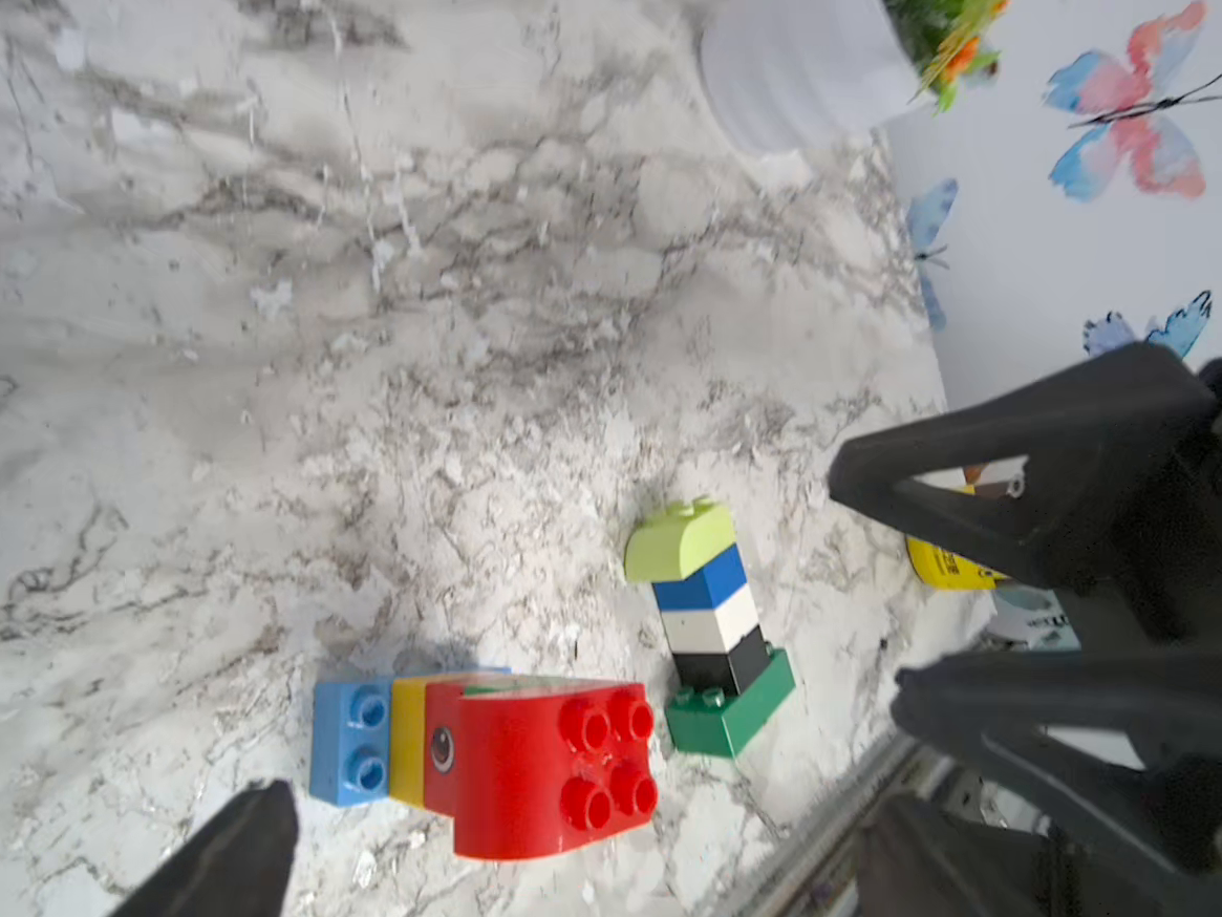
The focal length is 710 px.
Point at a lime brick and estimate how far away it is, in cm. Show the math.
Location: (683, 535)
Opposite edges: (624, 573), (728, 513)
Apparent size = sqrt((728 - 624)^2 + (573 - 513)^2) = 120 px
Physical size ≈ 5.5 cm
Depth = focal length * physical size / apparent size = 710 * 5.5 / 120 = 32.5 cm
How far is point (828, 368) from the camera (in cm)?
50.8
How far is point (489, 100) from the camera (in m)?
0.319
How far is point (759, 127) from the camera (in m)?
0.449
